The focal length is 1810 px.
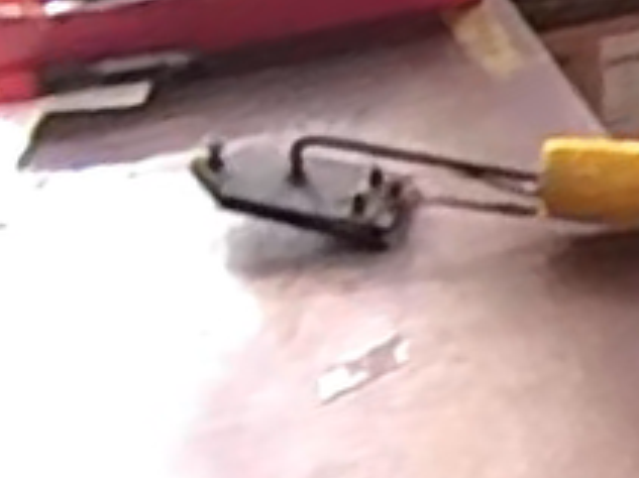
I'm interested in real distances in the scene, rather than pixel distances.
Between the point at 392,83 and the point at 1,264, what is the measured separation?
0.826 ft

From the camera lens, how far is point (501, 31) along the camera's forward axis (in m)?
1.068

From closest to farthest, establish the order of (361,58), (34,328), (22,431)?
(22,431)
(34,328)
(361,58)

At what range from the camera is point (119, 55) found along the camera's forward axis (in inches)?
42.06

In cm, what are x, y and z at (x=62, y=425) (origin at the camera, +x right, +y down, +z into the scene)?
(-10.8, 7.8, 77.4)

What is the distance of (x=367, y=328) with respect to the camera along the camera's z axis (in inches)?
31.80

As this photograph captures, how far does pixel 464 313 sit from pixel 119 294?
0.575 ft

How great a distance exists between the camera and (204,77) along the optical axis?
106.5cm

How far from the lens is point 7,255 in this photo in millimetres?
924

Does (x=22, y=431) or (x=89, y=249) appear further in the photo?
(x=89, y=249)

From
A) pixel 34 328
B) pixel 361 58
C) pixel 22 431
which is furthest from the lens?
pixel 361 58

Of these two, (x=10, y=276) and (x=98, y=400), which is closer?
(x=98, y=400)

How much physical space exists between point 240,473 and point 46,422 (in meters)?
0.101

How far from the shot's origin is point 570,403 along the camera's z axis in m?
0.734

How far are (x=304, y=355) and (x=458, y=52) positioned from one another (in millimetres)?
315

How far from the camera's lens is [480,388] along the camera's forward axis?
0.750m

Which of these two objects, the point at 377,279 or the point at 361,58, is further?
the point at 361,58

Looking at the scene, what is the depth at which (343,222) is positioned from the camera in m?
0.869

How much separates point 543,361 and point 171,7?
1.314 ft

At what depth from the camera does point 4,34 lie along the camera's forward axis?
1048 millimetres

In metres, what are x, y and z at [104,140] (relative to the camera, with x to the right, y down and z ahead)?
(-0.120, -0.055, 1.015)

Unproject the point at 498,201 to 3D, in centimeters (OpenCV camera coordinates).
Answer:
(8.5, -1.8, 86.1)
